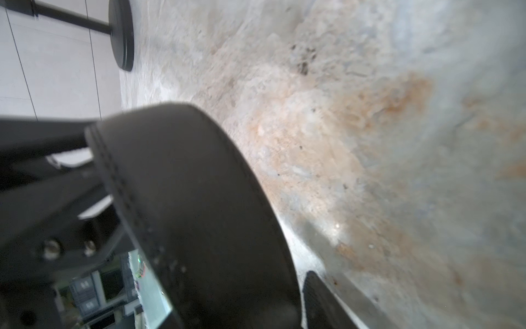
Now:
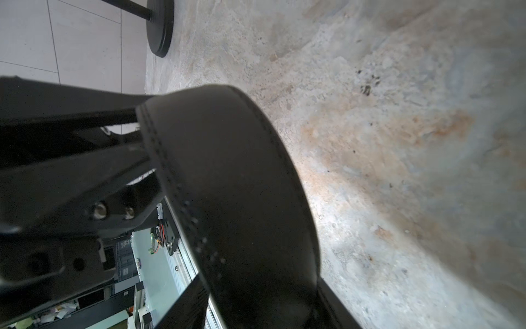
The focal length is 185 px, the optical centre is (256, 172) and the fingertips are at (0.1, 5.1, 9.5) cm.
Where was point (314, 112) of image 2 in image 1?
[257, 105]
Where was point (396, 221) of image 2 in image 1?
[357, 233]
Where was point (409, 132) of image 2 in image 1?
[357, 113]
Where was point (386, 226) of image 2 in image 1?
[347, 240]
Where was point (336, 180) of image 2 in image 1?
[287, 185]
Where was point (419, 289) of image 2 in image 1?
[396, 325]
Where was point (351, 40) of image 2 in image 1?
[280, 11]
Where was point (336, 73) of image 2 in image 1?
[272, 54]
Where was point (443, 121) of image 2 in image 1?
[394, 92]
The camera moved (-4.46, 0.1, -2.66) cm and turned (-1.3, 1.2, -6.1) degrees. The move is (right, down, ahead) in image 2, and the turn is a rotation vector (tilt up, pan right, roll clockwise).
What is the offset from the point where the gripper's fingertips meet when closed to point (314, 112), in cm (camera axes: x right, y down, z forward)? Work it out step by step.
Match in image 1: (257, 105)
Lens distortion: small
Without the rotation = (257, 105) rotated by (1.3, -1.2, 6.1) degrees = (261, 101)
Parallax in x = 261 - 314 = -53 px
Pixels from centre = 261 - 256 = 5 px
Depth = (focal length * move right - pixels from centre * move ahead) / parallax = (185 * (-4.46) - 5 * (-2.66)) / (-53) = (-825.1 - (-13.3)) / (-53) = -811.8 / (-53) = 15.3 cm
Right of the camera ≈ 4.9 cm
Down from the camera ≈ -4.7 cm
Offset = (right, down, depth) - fingertips = (4.9, -4.7, 15.3) - (0.1, 5.1, 9.5) = (4.8, -9.8, 5.8) cm
Would closing now pinch that exact spot? no
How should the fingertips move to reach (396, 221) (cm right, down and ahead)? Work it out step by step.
Match in image 1: (357, 233)
Lens distortion: small
Without the rotation = (357, 233) rotated by (1.3, -1.2, 6.1) degrees = (345, 238)
Parallax in x = 345 - 396 = -51 px
Pixels from centre = 345 - 256 = 89 px
Depth = (focal length * move right - pixels from centre * move ahead) / parallax = (185 * (-4.46) - 89 * (-2.66)) / (-51) = (-825.1 - (-236.74)) / (-51) = -588.36 / (-51) = 11.5 cm
Right of the camera ≈ 8.8 cm
Down from the camera ≈ 2.8 cm
Offset = (right, down, depth) - fingertips = (8.8, 2.8, 11.5) - (0.1, 5.1, 9.5) = (8.7, -2.3, 2.0) cm
Would closing now pinch that exact spot? no
